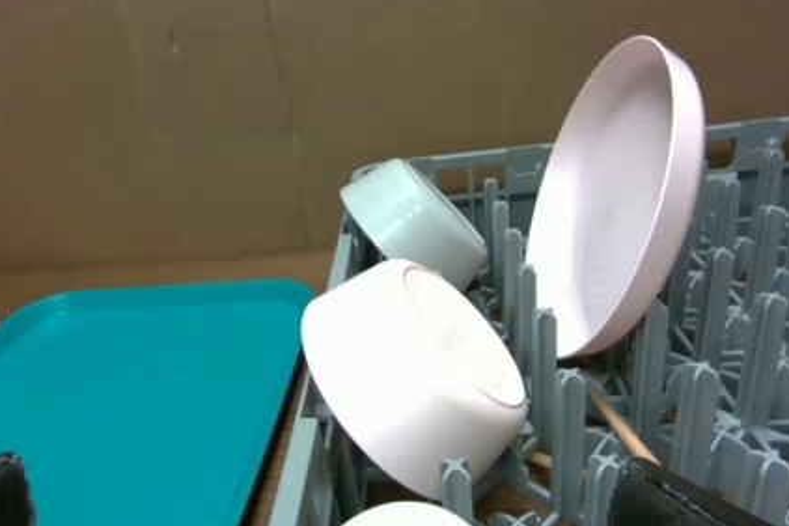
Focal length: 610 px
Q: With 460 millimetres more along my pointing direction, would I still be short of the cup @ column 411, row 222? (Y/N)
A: N
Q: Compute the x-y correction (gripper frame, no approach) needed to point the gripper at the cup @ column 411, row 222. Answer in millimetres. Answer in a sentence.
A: Move 58 millimetres right and 66 millimetres down.
